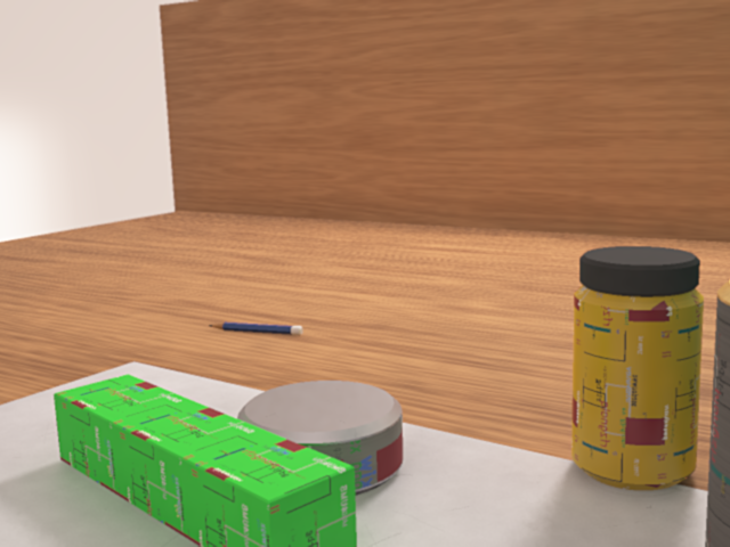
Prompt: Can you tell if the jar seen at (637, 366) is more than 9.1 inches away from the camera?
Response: Yes

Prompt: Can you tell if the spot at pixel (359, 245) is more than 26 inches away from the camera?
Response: Yes

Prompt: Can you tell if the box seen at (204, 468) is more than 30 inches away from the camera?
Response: No

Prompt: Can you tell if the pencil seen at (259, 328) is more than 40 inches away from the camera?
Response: No

